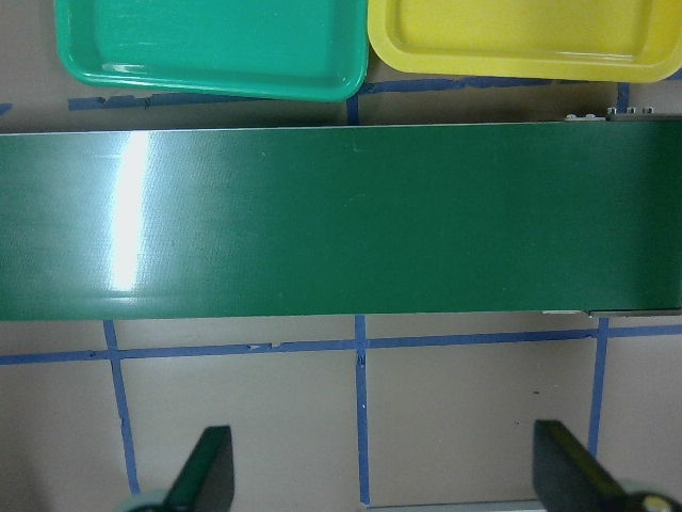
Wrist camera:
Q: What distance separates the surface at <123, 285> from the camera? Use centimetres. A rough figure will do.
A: about 40cm
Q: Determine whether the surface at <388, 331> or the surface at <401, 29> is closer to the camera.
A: the surface at <401, 29>
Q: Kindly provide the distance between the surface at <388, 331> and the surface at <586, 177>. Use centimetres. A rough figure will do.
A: about 23cm
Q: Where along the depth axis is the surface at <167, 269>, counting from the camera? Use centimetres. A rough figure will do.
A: about 40cm
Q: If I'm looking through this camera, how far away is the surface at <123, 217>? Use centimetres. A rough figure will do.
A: about 39cm
